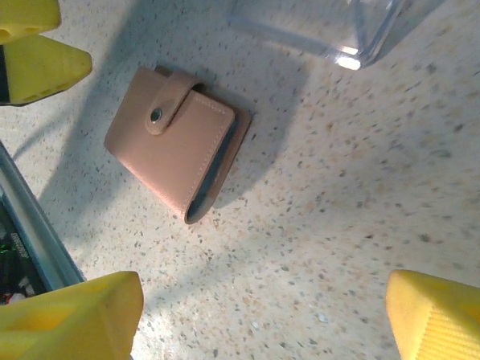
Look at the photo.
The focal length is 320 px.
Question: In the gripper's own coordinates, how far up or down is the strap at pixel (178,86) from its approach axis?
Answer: up 1.2 inches

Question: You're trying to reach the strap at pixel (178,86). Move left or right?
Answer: left

